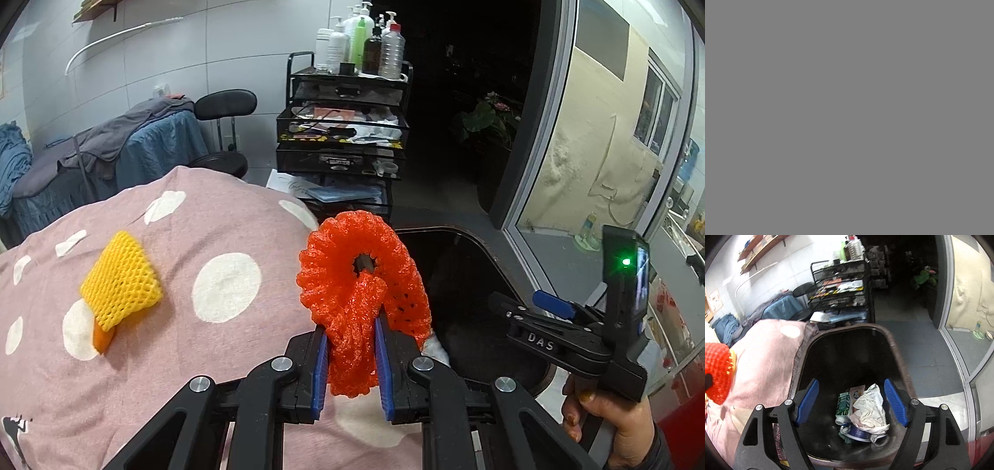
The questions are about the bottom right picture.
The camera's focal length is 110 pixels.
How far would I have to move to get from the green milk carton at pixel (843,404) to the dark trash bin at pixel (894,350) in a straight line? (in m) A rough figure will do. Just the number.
0.27

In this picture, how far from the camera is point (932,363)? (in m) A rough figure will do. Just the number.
0.83

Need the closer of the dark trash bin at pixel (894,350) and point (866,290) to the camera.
dark trash bin at pixel (894,350)

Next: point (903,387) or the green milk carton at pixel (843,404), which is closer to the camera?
point (903,387)

